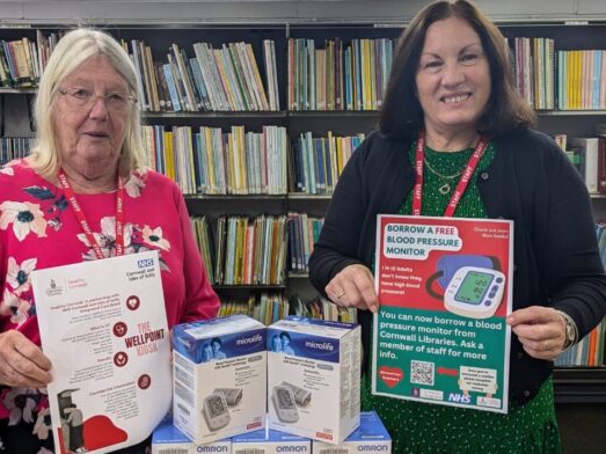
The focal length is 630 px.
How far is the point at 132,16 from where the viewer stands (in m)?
3.78

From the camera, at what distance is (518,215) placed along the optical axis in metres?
1.38

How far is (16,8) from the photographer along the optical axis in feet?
12.4

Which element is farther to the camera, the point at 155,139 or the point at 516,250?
the point at 155,139

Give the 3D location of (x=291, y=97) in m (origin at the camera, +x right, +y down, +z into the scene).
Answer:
(-0.07, -0.76, 3.68)

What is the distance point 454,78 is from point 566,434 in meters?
3.02

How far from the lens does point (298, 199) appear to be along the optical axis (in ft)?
13.3

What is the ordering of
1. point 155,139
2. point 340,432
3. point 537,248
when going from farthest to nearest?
point 155,139 > point 537,248 > point 340,432

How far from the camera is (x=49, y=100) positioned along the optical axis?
4.83 ft

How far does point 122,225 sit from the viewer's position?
146 cm

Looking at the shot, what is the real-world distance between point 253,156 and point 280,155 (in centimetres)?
17

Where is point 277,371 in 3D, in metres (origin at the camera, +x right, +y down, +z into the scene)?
(-0.05, 0.28, 1.23)

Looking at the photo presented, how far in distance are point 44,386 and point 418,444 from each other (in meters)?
0.82

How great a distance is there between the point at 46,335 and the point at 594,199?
3813mm

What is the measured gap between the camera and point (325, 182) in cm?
380

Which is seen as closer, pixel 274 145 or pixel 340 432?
pixel 340 432

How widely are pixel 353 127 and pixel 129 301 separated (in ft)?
10.1

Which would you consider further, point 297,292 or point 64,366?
point 297,292

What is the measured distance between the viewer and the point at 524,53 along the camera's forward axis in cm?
375

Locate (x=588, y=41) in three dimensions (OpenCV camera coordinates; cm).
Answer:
(185, -121, 418)

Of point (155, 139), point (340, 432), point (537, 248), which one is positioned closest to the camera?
point (340, 432)

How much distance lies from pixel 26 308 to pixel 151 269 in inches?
11.8

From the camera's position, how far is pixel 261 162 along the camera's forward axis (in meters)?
3.74
